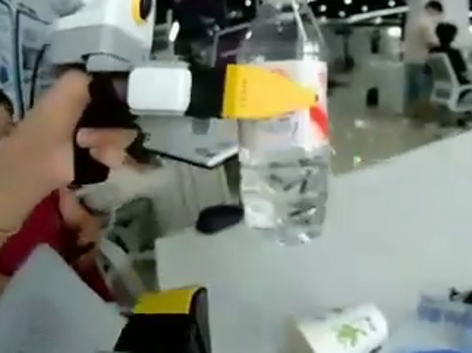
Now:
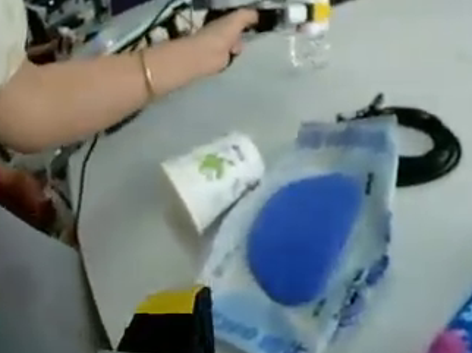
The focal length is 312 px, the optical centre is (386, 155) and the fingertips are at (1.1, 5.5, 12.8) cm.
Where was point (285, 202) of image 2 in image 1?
out of view
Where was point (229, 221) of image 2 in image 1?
out of view
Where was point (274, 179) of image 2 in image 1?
[397, 346]
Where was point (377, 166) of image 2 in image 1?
out of view
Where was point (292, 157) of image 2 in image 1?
[413, 327]
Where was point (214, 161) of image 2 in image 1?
[350, 331]
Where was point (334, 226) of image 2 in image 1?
out of view
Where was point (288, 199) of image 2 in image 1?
out of view
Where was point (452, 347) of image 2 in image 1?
out of view
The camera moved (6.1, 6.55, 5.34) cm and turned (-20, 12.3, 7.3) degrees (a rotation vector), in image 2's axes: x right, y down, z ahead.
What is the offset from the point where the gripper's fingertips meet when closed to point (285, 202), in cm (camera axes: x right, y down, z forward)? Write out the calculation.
Same point in image 1: out of view, so can't triangulate
Estimated depth ≈ 23.2 cm
Right of the camera ≈ -7.9 cm
Down from the camera ≈ 3.7 cm
From the fingertips = (right, down, depth) - fingertips = (-7.9, 3.7, 23.2) - (1.1, 5.5, 12.8) = (-9.0, -1.8, 10.4) cm
Between the fingers? no
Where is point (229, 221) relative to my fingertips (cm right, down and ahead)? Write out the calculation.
Same point in image 1: out of view, so can't triangulate
Estimated depth ≈ 21.8 cm
Right of the camera ≈ -12.3 cm
Down from the camera ≈ 5.2 cm
From the fingertips = (right, down, depth) - fingertips = (-12.3, 5.2, 21.8) - (1.1, 5.5, 12.8) = (-13.4, -0.3, 9.0) cm
Between the fingers? no
